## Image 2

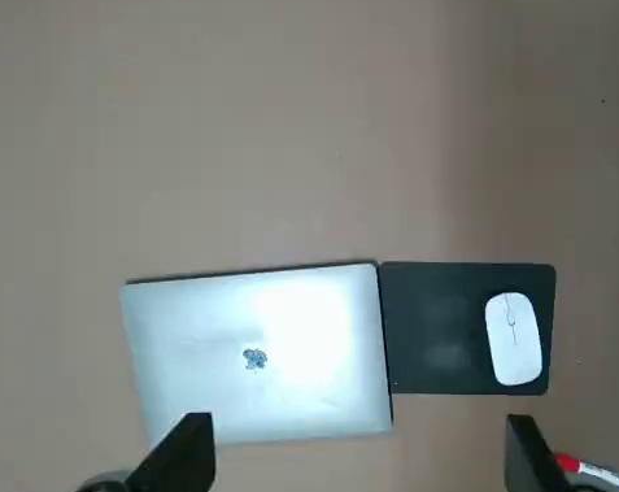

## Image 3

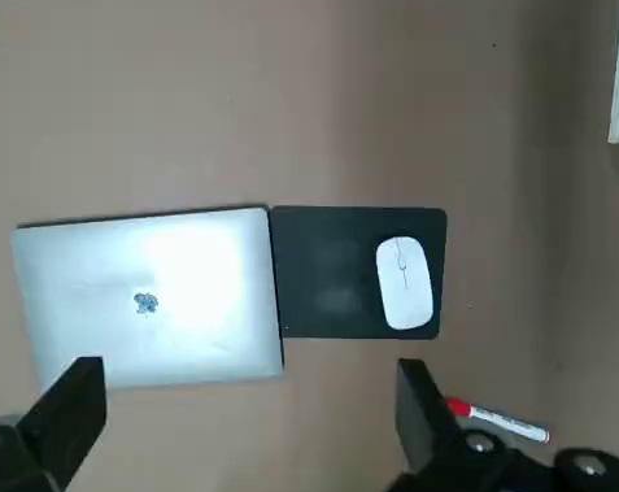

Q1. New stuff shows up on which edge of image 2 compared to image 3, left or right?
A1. left

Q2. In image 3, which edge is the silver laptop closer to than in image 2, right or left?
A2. left

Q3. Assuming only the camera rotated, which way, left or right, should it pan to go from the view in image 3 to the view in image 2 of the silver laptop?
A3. left

